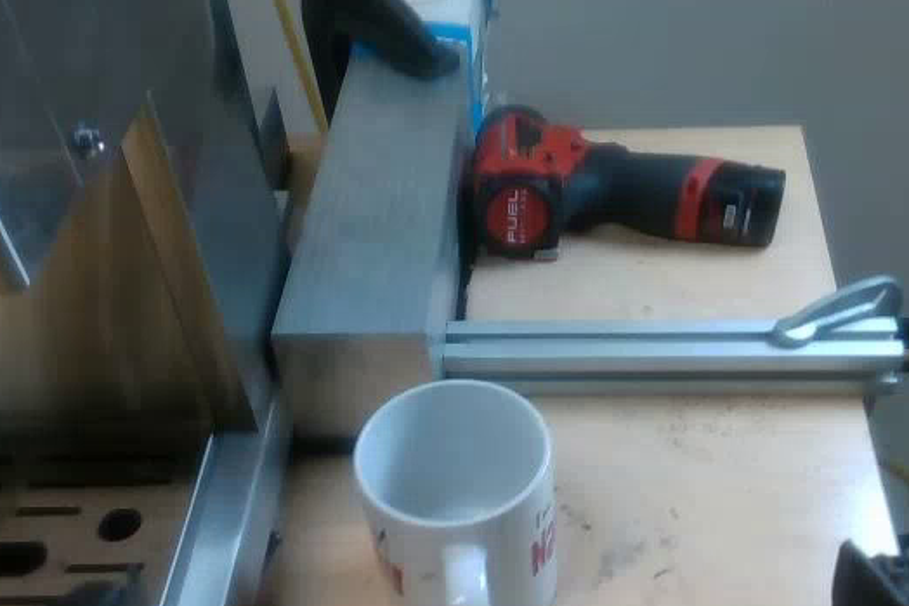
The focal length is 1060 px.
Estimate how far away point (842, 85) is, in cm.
136.0
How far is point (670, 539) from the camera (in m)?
0.51
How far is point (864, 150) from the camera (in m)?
1.42
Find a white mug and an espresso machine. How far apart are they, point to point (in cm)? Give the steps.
White mug: pixel (457, 457), depth ≈ 48.6 cm
Espresso machine: pixel (104, 254), depth ≈ 44.0 cm
Difference in the image plane ≈ 16.7 cm
Depth difference = 48.6 - 44.0 = 4.6 cm
Straight-line distance = √(difference in the image plane² + depth difference²) = √(16.7² + 4.6²) = 17.3 cm
